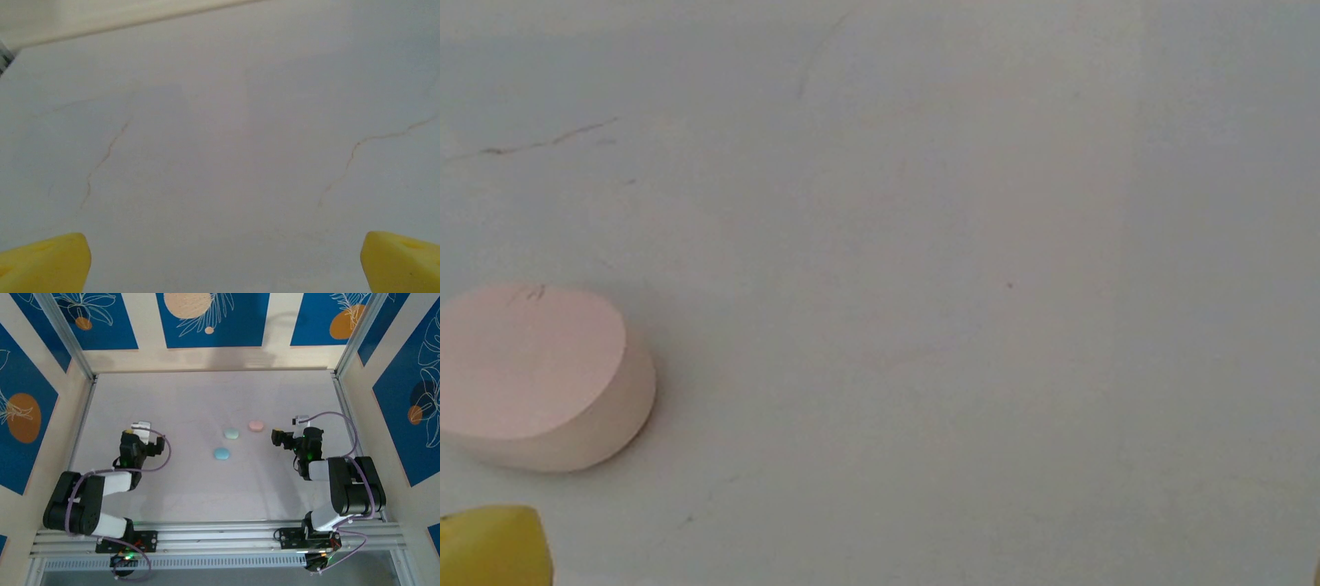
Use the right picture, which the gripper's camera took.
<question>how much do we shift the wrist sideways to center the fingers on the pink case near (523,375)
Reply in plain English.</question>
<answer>0.090 metres to the left, approximately.</answer>
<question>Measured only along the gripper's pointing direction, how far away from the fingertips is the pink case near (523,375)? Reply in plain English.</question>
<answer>0.073 metres more.</answer>
